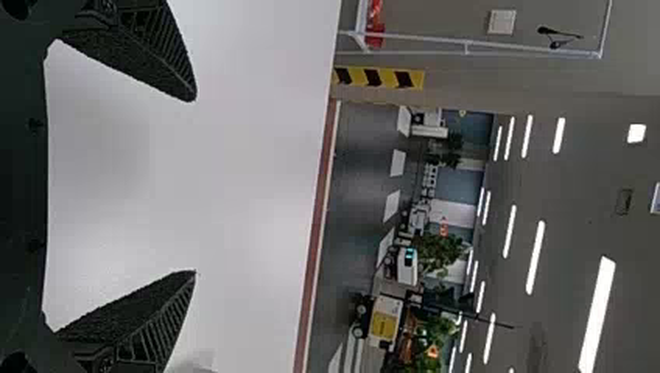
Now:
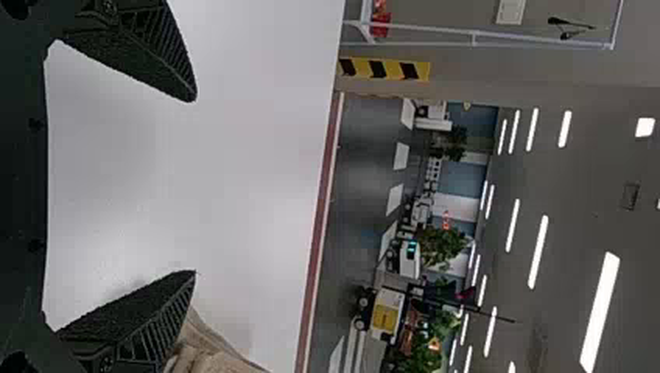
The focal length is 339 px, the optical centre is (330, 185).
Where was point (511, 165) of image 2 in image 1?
[507, 171]
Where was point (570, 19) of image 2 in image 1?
[558, 29]
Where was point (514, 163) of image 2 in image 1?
[510, 170]
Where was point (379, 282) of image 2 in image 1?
[377, 289]
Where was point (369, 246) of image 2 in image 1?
[367, 252]
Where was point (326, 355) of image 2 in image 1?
[324, 363]
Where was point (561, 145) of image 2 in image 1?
[555, 151]
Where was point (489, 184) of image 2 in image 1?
[486, 190]
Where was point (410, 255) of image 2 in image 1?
[407, 262]
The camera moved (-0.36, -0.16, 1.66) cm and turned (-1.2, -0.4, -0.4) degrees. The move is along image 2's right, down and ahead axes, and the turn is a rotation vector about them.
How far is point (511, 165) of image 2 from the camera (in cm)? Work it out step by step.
Same point in image 1: (507, 171)
Lens distortion: small
Without the rotation = (507, 171) rotated by (1.2, 0.4, 0.4) degrees = (510, 165)
Disparity in x = 510 - 511 = -1 px, too small to triangulate
Estimated depth ≈ 942.6 cm
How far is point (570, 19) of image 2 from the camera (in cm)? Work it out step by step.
Same point in image 1: (558, 29)
Lens distortion: small
Without the rotation = (558, 29) rotated by (1.2, 0.4, 0.4) degrees = (565, 21)
Disparity in x = 565 - 570 = -5 px, too small to triangulate
Estimated depth ≈ 166.7 cm
